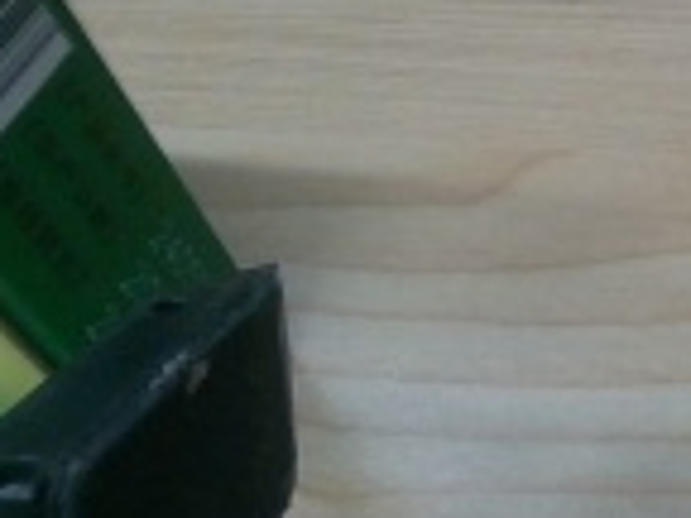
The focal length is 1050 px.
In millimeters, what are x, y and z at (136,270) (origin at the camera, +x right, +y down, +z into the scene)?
(-22, 1, 125)

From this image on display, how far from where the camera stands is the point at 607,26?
0.19 metres

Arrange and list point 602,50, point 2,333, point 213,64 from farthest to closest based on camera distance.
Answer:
point 213,64
point 602,50
point 2,333

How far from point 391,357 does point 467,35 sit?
0.08 meters

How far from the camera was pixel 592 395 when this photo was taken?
0.455 feet

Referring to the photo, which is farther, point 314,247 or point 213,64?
point 213,64

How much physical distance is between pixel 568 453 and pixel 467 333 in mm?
27

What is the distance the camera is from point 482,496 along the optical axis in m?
0.13

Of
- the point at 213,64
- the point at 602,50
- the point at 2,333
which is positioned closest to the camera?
the point at 2,333

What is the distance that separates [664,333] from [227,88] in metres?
0.11

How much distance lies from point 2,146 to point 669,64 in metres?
0.11

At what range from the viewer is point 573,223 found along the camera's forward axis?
0.16 metres

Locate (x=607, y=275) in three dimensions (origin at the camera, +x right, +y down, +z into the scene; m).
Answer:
(0.039, 0.002, 0.152)

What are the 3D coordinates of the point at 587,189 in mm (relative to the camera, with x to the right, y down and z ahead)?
(39, -11, 164)

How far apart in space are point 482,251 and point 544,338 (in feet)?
0.07

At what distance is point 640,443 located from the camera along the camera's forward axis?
5.16 inches

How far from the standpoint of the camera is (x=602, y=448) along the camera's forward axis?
0.436 ft

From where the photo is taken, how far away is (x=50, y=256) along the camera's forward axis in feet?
0.41

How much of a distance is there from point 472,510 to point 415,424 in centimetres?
1.7

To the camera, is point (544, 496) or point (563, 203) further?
point (563, 203)

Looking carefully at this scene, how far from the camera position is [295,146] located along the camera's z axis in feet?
0.64

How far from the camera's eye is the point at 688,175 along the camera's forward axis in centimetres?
15.9

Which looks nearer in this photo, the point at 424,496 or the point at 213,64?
the point at 424,496
